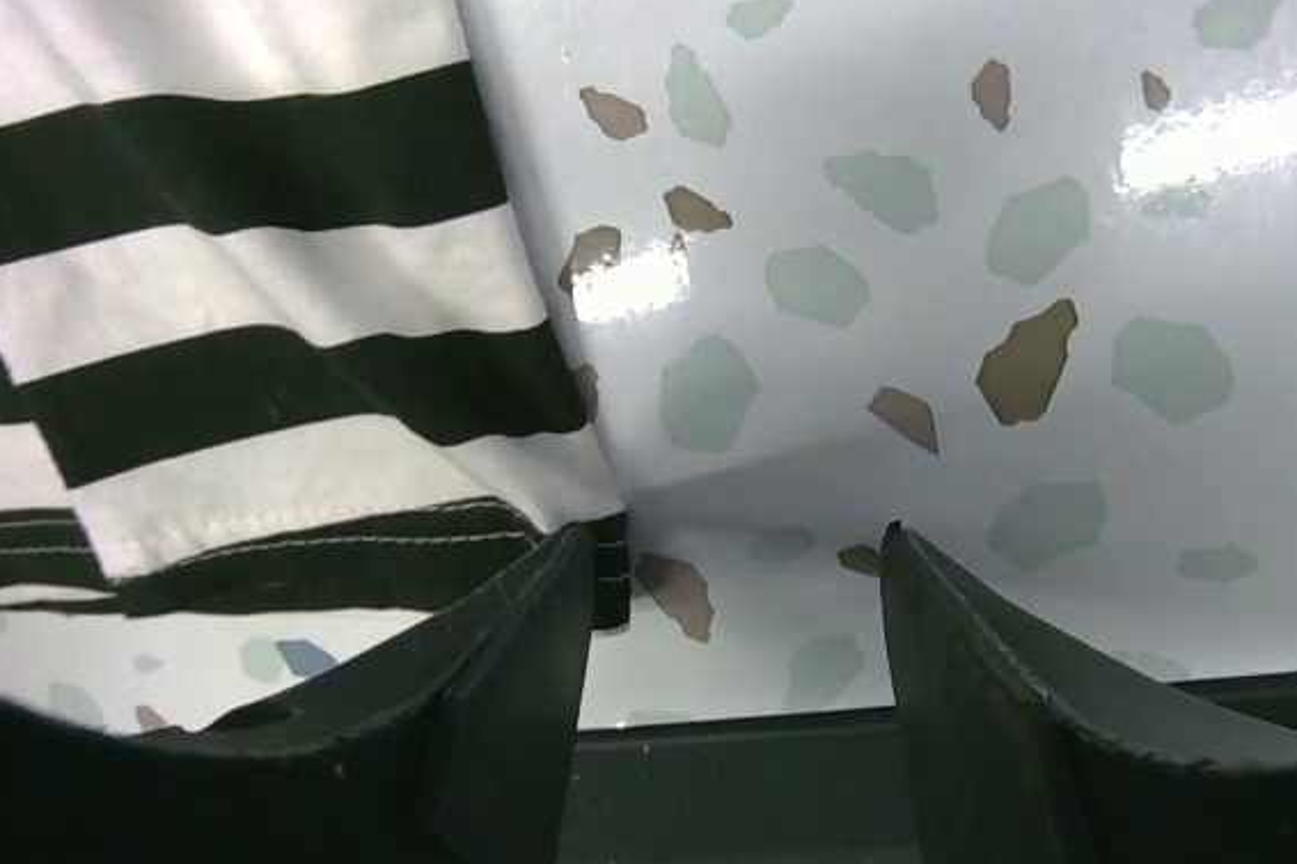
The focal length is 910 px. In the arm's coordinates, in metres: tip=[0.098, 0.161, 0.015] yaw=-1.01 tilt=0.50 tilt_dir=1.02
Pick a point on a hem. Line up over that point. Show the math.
Hem: pixel (340, 535)
Going straight down, the gripper lands at: (748, 529)
Offset right in the image ~ -0.075 m
Offset up in the image ~ -0.006 m
Image right, in the arm's axes = (cos(yaw), sin(yaw)) = (cos(-1.01), sin(-1.01)) = (0.532, -0.847)
Image up, in the arm's axes = (-sin(yaw), cos(yaw)) = (0.847, 0.532)
Move = offset right * image right + offset up * image up = -0.075 * (0.532, -0.847) + (-0.006) * (0.847, 0.532) = (-0.045, 0.060) m
Target = tip + move = (0.098, 0.161) + (-0.045, 0.060) = (0.053, 0.221) m
Length of the move = sqrt((-0.045)**2 + 0.060**2) = 0.075 m
Lined up before the move (within 0.02 m)? 0.075 >= 0.02, so no
